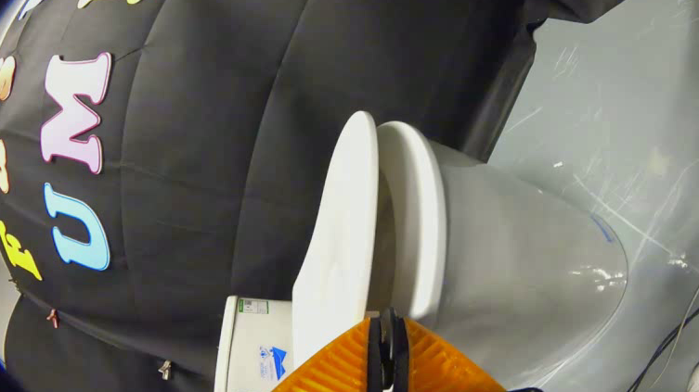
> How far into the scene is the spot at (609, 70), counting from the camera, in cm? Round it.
51 centimeters
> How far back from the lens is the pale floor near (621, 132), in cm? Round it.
48 centimeters
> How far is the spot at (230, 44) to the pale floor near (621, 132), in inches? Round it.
40 inches
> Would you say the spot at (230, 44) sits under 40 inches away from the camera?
yes
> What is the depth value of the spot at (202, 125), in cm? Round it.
72 centimeters
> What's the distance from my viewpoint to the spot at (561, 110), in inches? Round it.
28 inches
